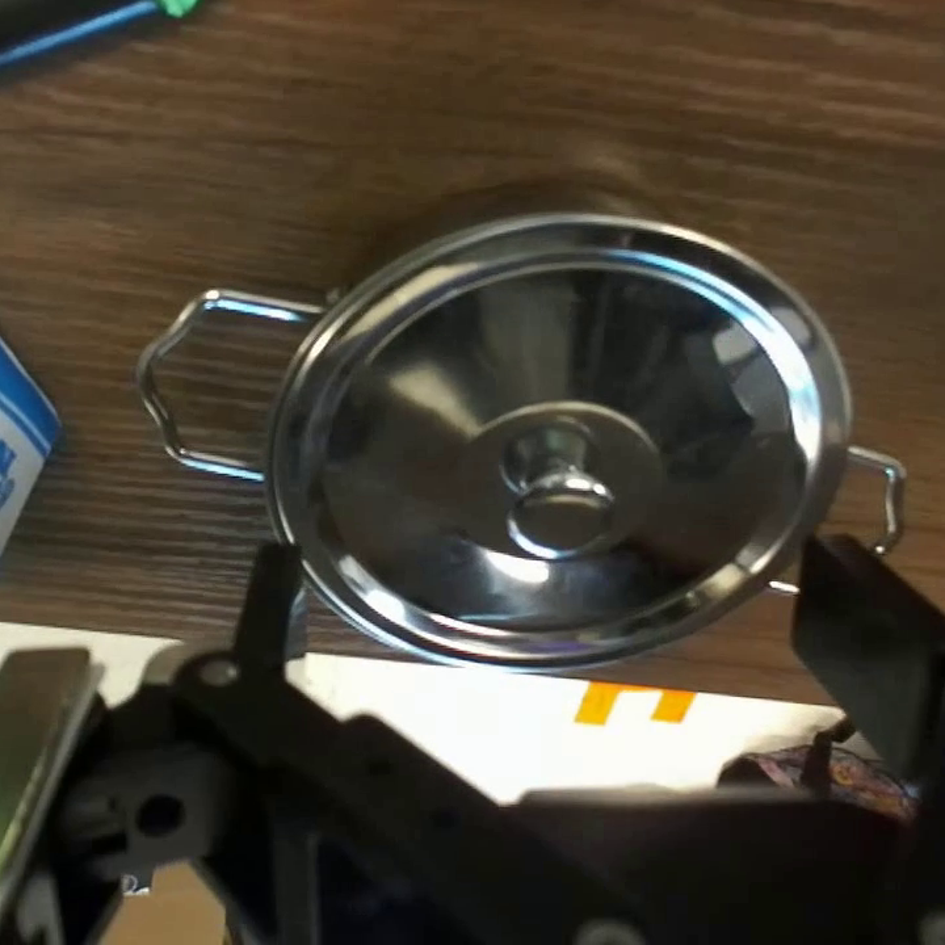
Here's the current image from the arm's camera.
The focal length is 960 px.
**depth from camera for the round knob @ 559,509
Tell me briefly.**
Close to 7.0 inches.

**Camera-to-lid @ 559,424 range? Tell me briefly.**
Close to 6.7 inches.

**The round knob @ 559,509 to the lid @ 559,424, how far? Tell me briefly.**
Roughly 0.7 inches.

